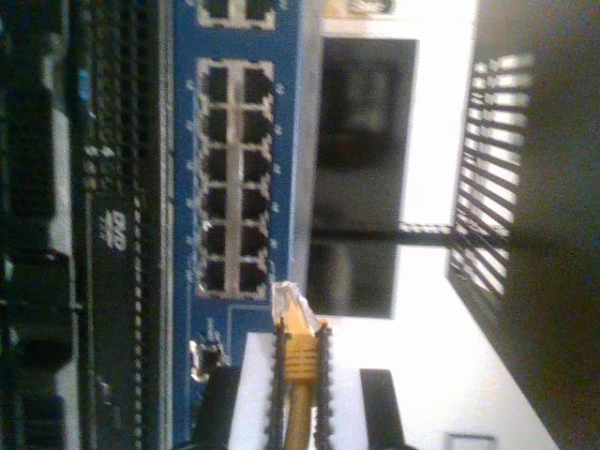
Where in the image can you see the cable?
[298,376]

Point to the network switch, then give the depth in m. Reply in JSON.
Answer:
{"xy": [188, 187], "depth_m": 0.204}

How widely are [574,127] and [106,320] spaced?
271mm

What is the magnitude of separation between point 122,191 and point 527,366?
0.969 feet

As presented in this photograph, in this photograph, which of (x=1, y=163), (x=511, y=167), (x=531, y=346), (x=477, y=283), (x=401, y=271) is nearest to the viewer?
(x=1, y=163)

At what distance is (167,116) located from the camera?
193 mm

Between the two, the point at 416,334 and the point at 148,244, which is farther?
the point at 416,334

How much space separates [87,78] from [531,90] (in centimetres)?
31.8

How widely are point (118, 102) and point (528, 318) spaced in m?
0.301

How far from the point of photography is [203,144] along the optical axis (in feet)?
0.661

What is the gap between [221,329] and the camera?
0.217 metres

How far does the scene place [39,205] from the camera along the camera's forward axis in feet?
0.629

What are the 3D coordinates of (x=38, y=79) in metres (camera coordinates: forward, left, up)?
(0.184, 0.086, 0.046)

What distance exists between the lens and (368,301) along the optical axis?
6.553ft

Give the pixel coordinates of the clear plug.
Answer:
(286, 302)

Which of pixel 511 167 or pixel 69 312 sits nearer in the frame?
pixel 69 312

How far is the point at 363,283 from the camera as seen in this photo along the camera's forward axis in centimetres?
195.9

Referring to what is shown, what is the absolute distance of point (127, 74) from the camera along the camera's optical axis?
186 millimetres

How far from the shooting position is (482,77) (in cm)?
53.6

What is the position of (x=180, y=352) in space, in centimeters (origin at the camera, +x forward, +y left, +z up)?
(21.8, 4.8, -4.9)
